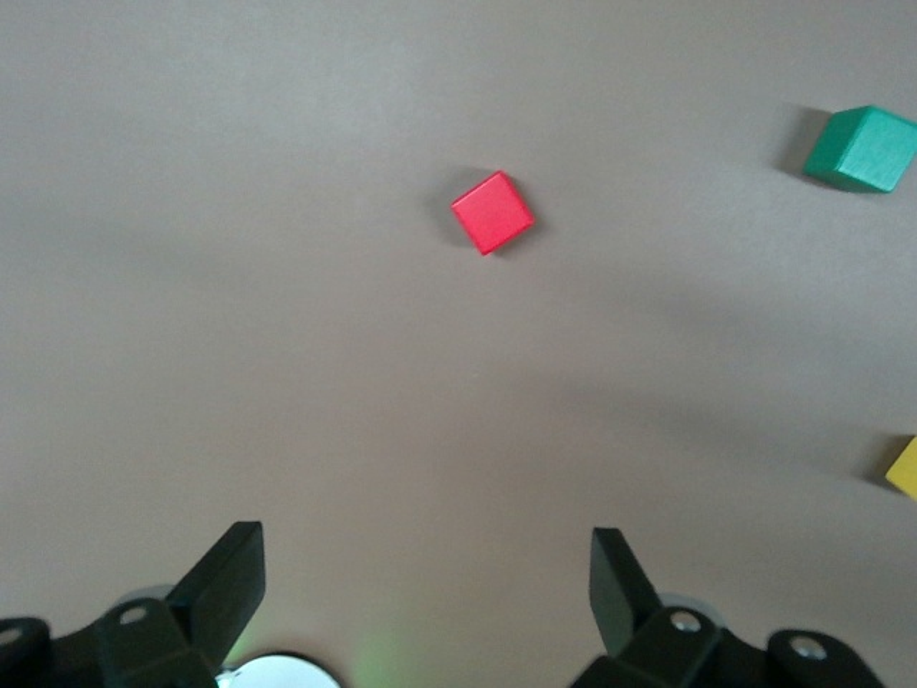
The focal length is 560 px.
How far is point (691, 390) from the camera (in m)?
0.526
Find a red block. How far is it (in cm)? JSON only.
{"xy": [492, 211], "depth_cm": 43.9}
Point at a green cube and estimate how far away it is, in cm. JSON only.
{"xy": [864, 149], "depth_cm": 41.0}
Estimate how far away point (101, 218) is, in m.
0.513
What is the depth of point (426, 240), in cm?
50.0
